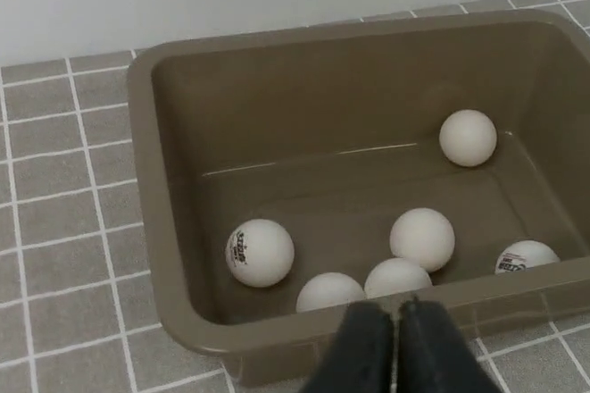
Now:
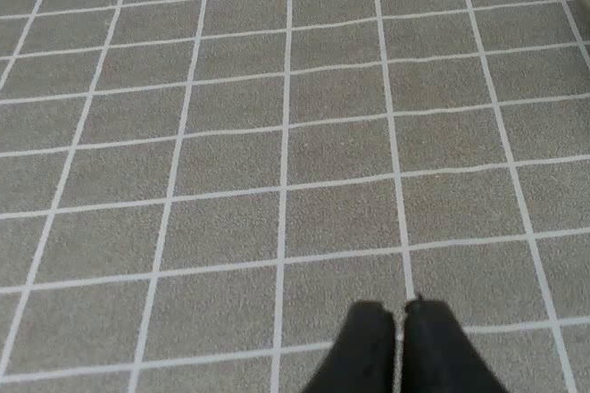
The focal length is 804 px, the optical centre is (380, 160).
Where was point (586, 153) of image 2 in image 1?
[195, 373]
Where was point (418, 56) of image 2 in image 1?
[55, 288]
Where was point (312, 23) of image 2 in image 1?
out of view
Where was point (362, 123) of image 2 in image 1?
[6, 370]
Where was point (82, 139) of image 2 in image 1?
out of view
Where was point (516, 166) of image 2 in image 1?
out of view
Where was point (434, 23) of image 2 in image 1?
[70, 249]
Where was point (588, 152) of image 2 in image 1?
[196, 372]
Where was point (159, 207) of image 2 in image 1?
out of view
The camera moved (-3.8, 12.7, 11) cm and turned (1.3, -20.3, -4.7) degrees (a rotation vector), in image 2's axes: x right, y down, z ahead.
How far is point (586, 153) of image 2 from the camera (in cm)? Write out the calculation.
Same point in image 1: (195, 373)
Lens distortion: small
With the camera's turn undone = (195, 373) rotated by (-1.3, 20.3, 4.7) degrees = (466, 384)
Parallax in y = 384 - 153 = 231 px
Pixels from centre = 384 - 160 = 224 px
Depth = (focal length × move down - pixels from centre × move ahead) / parallax = (804 × 12.7 - 224 × 11) / 231 = (10210.8 - 2464) / 231 = 7746.8 / 231 = 33.5 cm
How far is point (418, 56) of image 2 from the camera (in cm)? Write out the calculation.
Same point in image 1: (55, 288)
Lens distortion: small
With the camera's turn undone = (55, 288) rotated by (-1.3, 20.3, 4.7) degrees = (346, 283)
Parallax in y = 283 - 56 = 227 px
Pixels from centre = 283 - 160 = 123 px
Depth = (focal length × move down - pixels from centre × move ahead) / parallax = (804 × 12.7 - 123 × 11) / 227 = (10210.8 - 1353) / 227 = 8857.8 / 227 = 39.0 cm
